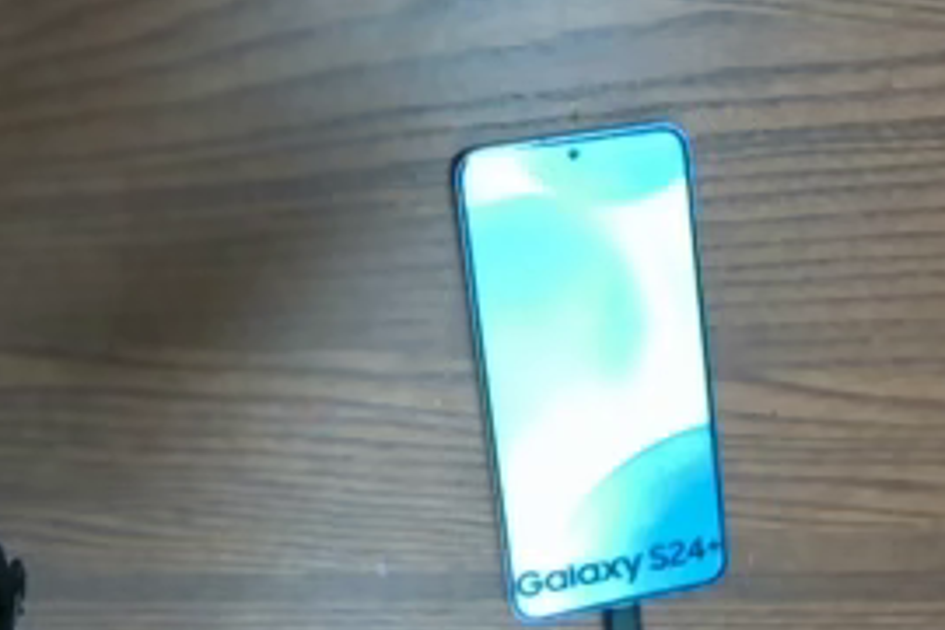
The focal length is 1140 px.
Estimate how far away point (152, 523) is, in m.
0.355
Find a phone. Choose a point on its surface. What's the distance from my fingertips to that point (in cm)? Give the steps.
Where the fingertips would meet: pixel (545, 576), depth ≈ 9.5 cm
Phone: pixel (575, 204), depth ≈ 36.1 cm
Forward = object depth - fingertip depth = 36.1 - 9.5 = 26.6 cm
Right of the fingertips ≈ 0.7 cm
Down from the fingertips ≈ -2.4 cm
Distance = sqrt(forward^2 + right^2 + down^2) = sqrt(26.6^2 + 0.7^2 + (-2.4)^2) = 26.7 cm
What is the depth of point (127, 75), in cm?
33.7
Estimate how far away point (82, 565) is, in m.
0.353
